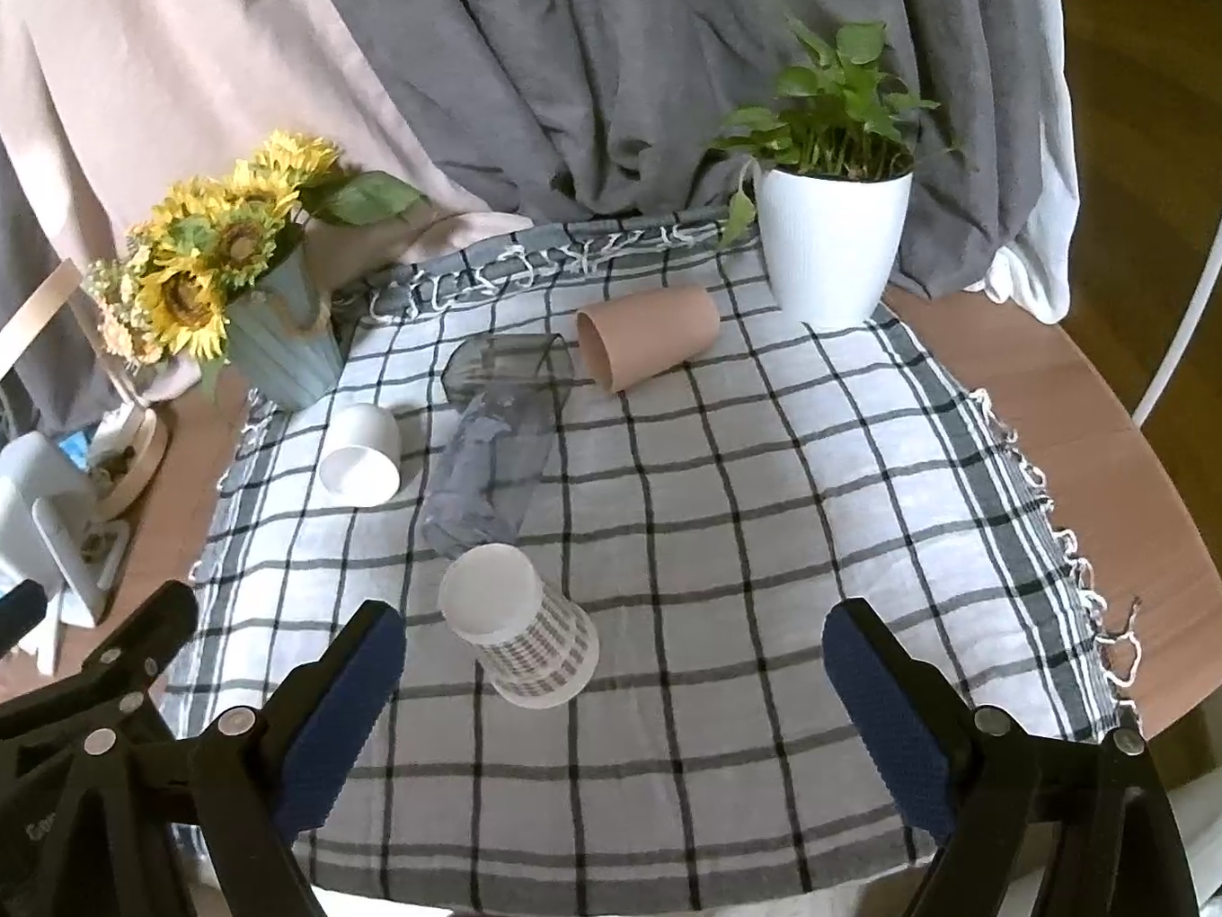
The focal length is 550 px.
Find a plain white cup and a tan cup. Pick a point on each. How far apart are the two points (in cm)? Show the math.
Plain white cup: pixel (361, 454), depth: about 39.1 cm
Tan cup: pixel (648, 342), depth: about 42.5 cm
Offset in the image plane: about 23.5 cm
Depth offset = 42.5 - 39.1 = 3.4 cm
Straight-line distance = sqrt(offset in the image plane^2 + depth offset^2) = sqrt(23.5^2 + 3.4^2) = 23.7 cm
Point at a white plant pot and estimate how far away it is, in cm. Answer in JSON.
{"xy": [830, 250], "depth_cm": 40.7}
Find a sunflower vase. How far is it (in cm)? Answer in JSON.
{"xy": [286, 340], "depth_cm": 46.6}
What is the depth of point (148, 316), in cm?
32.7
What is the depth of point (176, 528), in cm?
45.8
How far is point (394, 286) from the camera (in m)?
0.593
